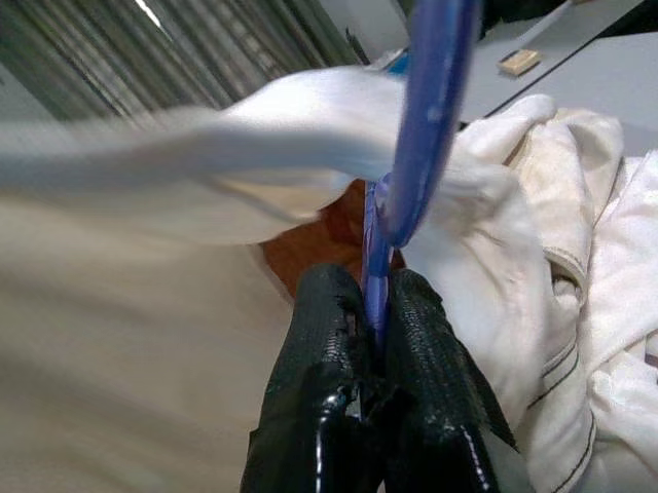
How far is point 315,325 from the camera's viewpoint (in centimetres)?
6.9

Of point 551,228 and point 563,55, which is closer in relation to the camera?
point 551,228

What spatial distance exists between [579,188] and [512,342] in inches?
6.41

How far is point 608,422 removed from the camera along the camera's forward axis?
178 mm

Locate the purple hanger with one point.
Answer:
[427,123]

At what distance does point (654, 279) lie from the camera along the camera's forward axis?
0.715ft

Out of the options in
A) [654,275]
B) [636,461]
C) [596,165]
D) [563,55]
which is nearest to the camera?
[636,461]

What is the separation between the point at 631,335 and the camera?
202 mm

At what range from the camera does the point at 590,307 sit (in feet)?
0.717

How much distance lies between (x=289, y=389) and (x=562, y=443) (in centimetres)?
15.8

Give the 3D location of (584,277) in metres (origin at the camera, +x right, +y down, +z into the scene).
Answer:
(0.133, 0.018, 0.216)

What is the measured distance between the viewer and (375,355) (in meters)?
0.074

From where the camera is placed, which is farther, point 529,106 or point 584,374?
point 529,106

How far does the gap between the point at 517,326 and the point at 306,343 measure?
0.447ft

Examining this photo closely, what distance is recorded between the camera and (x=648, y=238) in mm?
239

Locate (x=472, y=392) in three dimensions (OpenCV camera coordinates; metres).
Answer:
(0.021, 0.022, 0.062)

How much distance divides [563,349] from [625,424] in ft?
0.119

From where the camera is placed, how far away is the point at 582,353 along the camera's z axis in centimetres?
20.1
